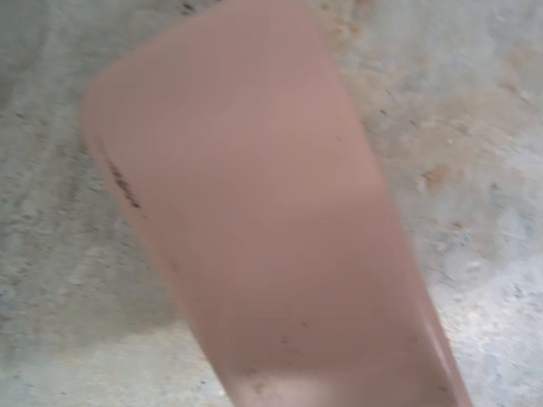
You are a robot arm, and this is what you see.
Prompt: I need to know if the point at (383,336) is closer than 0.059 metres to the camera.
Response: no

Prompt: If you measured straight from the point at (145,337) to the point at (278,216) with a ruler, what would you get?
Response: Straight line: 0.080 metres.

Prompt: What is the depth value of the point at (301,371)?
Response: Somewhere near 0.093 metres.

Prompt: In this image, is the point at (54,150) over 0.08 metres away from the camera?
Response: yes

